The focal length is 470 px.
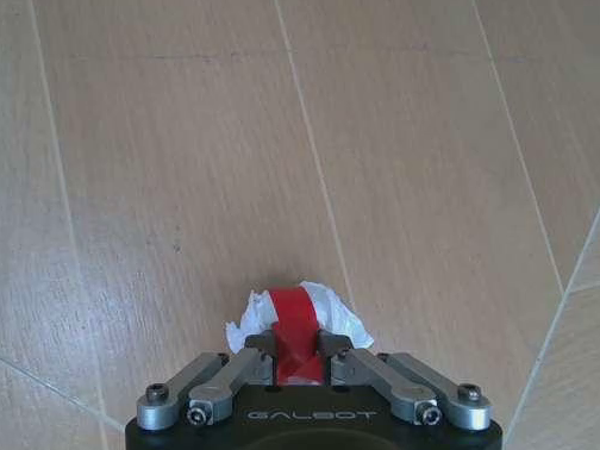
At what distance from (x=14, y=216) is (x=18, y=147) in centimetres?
3.7

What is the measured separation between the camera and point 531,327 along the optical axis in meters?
0.30

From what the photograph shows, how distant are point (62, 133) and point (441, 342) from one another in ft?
0.81

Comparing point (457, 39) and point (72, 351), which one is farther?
point (457, 39)

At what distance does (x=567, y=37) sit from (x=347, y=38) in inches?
6.67

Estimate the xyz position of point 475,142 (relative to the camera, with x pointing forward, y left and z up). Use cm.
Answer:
(31.1, -11.4, 5.4)

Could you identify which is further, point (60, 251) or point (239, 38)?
point (239, 38)

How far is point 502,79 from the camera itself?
0.33m

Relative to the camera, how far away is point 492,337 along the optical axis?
0.944ft

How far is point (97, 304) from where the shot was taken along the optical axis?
23.4cm

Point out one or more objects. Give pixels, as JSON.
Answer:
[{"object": "red-and-white wrapper", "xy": [297, 327]}]

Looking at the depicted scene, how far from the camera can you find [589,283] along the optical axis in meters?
0.31

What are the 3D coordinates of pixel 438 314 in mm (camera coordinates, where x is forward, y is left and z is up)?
(282, -83, -54)

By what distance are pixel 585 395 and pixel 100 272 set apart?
30.0 cm

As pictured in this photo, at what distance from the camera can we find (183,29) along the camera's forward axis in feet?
0.90

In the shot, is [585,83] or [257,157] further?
[585,83]

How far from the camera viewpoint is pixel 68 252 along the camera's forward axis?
0.23 metres

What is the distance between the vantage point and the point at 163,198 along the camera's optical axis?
0.829ft
